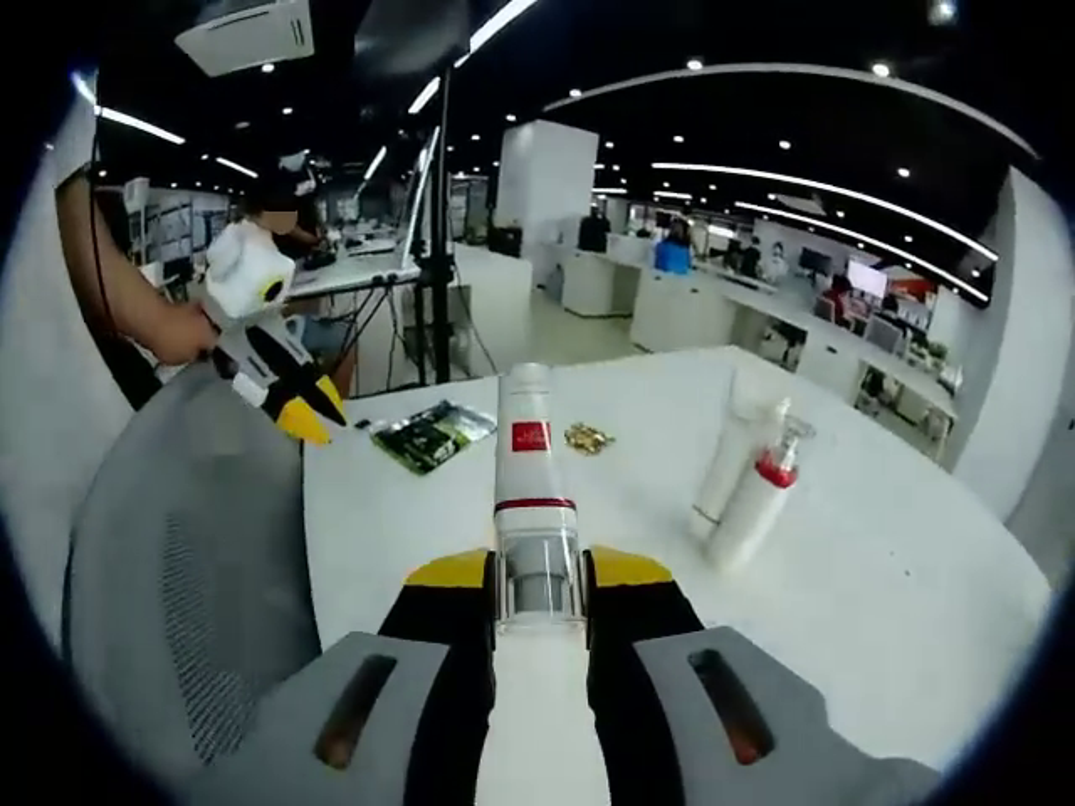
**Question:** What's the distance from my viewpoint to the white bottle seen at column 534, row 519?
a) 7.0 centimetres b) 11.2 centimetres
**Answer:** b)

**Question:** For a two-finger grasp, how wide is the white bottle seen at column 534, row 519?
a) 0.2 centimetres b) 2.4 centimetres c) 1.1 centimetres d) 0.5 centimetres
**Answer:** b)

